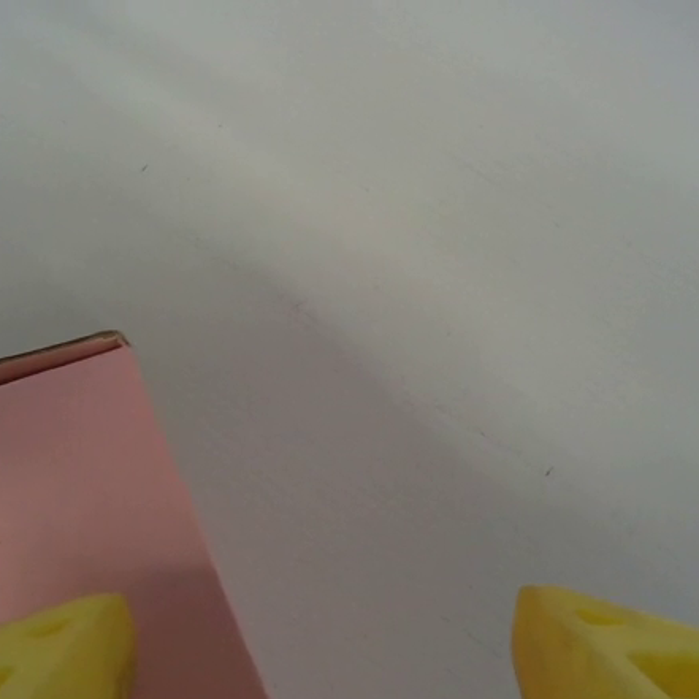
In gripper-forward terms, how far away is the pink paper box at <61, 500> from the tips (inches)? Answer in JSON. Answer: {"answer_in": 0.5}
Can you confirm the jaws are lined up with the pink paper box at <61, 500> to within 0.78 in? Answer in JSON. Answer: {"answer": false}
